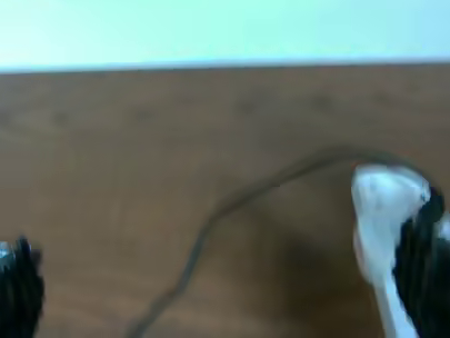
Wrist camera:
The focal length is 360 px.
To be level with the socket at (385, 210), the gripper must still advance 17.4 cm.
In the left-right direction, the socket at (385, 210) is displaced from the claw by 14.7 cm to the right.
